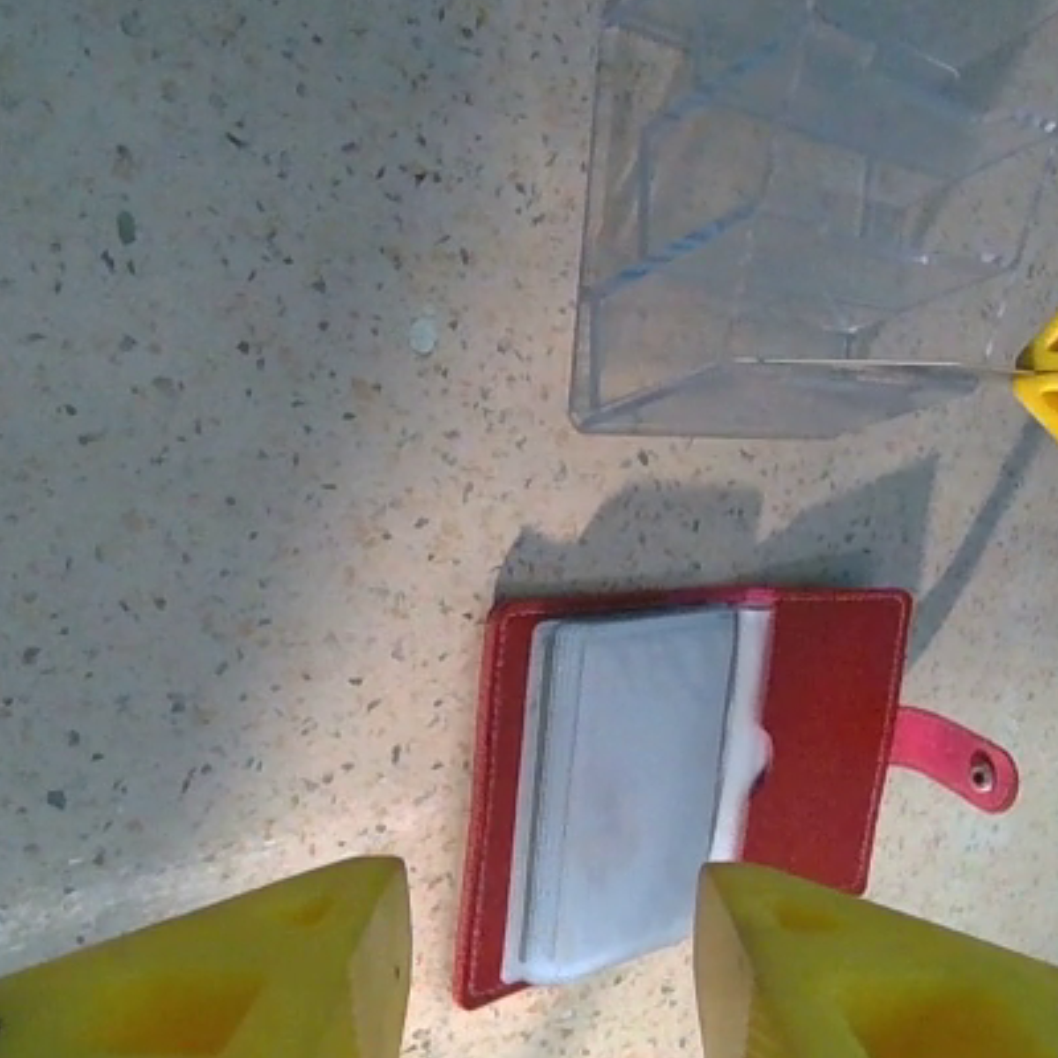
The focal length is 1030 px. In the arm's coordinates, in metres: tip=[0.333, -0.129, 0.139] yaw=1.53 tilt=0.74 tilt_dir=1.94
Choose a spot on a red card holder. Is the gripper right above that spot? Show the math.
Red card holder: at (839, 726)
Going straight down, the gripper lands at: (114, 616)
Error right in the image ≈ 0.209 m
Error up in the image ≈ -0.071 m
Image right, in the arm's axes = (cos(yaw), sin(yaw)) = (cos(1.53), sin(1.53)) = (0.041, 0.999)
Image up, in the arm's axes = (-sin(yaw), cos(yaw)) = (-0.999, 0.041)
Move = error right × image right + error up × image up = 0.209 × (0.041, 0.999) + (-0.071) × (-0.999, 0.041) = (0.079, 0.206) m
Target = tip + move = (0.333, -0.129) + (0.079, 0.206) = (0.412, 0.077) m
Distance to move = √(0.079² + 0.206²) = 0.221 m
Lined up (within 0.02 m)? 0.221 ≥ 0.02, so no
